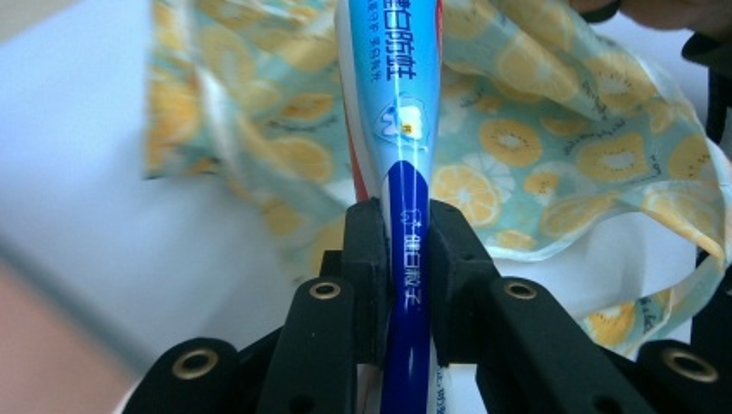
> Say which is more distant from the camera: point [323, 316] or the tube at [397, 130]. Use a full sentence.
Measured from the camera, the farther of point [323, 316] and the tube at [397, 130] is the tube at [397, 130].
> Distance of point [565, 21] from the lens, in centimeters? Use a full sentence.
From the viewpoint of this photo, point [565, 21] is 19.2 cm away.
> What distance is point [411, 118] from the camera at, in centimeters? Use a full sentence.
The range from the camera to point [411, 118] is 9.7 cm.
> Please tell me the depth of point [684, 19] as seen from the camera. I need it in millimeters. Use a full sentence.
Point [684, 19] sits 221 mm from the camera.
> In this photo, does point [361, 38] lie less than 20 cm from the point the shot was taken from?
Yes.
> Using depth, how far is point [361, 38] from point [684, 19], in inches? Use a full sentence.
The direct distance between point [361, 38] and point [684, 19] works out to 9.2 in.
